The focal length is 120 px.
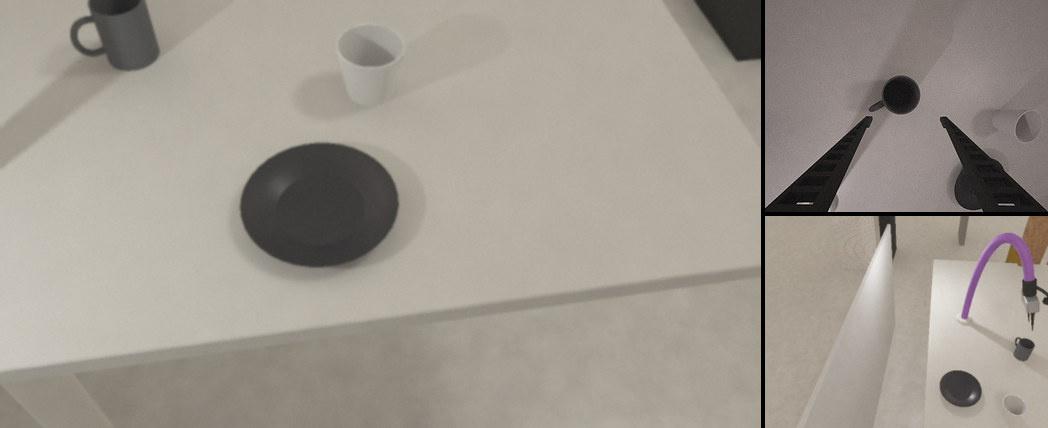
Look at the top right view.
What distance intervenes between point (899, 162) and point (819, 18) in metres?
0.40

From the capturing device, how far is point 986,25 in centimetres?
33.4

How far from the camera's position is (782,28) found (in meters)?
0.25

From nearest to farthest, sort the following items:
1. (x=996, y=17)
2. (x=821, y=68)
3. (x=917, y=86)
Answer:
(x=917, y=86) < (x=821, y=68) < (x=996, y=17)

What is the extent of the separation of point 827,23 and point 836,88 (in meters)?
0.14

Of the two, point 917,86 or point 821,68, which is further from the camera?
point 821,68

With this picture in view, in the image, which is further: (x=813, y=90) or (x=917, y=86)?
(x=813, y=90)

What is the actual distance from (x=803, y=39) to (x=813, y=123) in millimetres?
191

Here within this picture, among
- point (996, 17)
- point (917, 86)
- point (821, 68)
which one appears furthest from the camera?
point (996, 17)

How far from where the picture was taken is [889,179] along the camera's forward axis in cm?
34.8

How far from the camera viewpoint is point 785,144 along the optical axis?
285mm

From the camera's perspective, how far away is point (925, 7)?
0.30 metres

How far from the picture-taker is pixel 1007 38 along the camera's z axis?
1.155 ft

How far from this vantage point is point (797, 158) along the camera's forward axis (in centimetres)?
29.5

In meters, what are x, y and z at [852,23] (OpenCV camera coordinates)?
(-0.125, -0.190, 0.274)

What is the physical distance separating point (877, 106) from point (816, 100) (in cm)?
16.6

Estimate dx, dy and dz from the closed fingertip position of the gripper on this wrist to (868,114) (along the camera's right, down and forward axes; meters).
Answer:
(-0.098, 0.010, 0.188)

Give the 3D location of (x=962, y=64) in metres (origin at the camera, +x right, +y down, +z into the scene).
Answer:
(0.158, -0.118, 0.338)

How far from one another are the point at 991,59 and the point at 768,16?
54.8 cm

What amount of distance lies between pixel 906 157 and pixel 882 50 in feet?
0.98

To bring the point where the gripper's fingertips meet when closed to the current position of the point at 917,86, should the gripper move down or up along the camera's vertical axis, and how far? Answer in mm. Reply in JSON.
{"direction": "up", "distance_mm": 50}

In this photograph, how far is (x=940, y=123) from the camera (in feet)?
1.15

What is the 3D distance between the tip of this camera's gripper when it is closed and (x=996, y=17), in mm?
424

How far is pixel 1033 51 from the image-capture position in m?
0.37

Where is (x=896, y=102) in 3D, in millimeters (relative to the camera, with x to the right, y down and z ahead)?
(-25, -9, 315)

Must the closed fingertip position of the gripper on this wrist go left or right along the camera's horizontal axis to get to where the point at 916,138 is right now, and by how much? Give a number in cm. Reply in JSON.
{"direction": "right", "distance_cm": 2.8}
